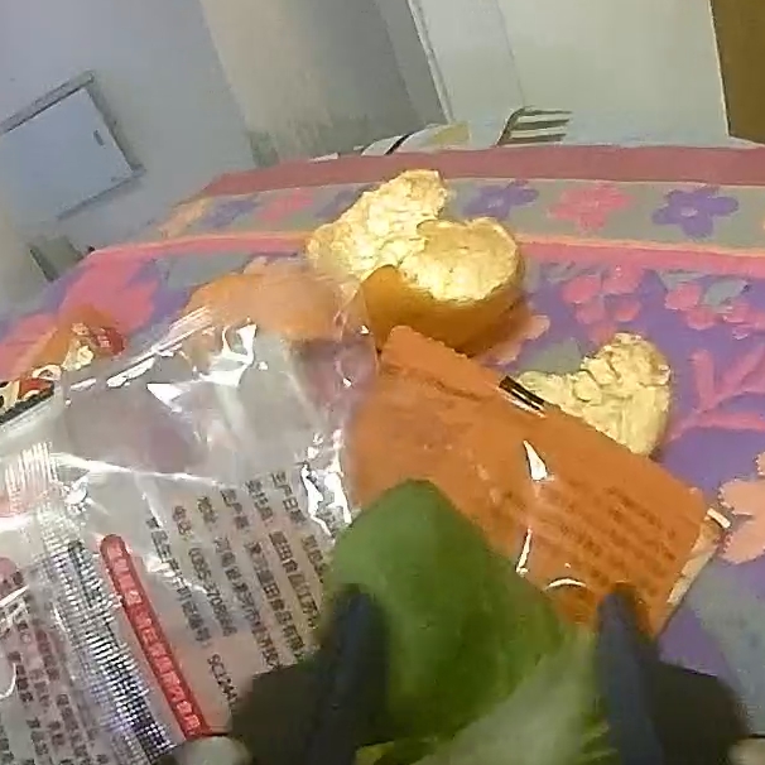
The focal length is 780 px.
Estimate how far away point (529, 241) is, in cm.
25.9
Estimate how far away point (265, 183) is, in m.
0.37
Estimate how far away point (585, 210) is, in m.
0.27
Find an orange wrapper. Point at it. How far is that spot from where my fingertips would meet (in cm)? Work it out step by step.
Where the fingertips would meet: pixel (498, 637), depth: about 12.9 cm
Orange wrapper: pixel (590, 518), depth: about 14.9 cm
Ahead = object depth - fingertip depth = 14.9 - 12.9 = 2.0 cm
Right of the fingertips: about 1.8 cm
Down from the fingertips: about -1.8 cm
Straight-line distance = sqrt(ahead^2 + right^2 + down^2) = sqrt(2.0^2 + 1.8^2 + (-1.8)^2) = 3.2 cm
